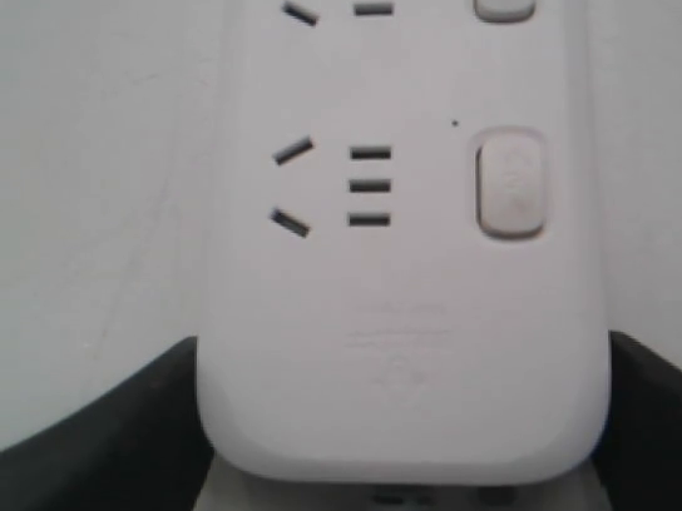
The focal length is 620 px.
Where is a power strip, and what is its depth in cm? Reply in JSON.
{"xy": [405, 331], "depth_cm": 10.5}
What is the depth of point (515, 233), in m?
0.11
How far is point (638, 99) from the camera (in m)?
0.14
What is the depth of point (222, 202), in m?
0.12
